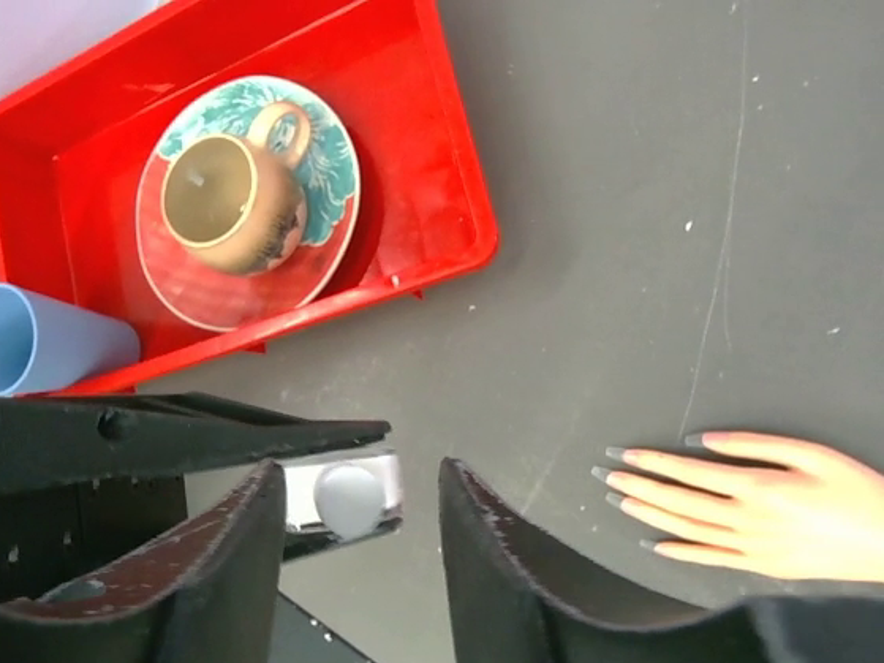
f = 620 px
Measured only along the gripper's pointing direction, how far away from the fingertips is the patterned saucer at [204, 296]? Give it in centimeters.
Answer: 32.6
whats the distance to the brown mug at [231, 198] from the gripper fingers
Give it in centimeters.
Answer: 38.9
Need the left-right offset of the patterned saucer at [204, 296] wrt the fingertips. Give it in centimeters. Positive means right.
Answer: -14.6
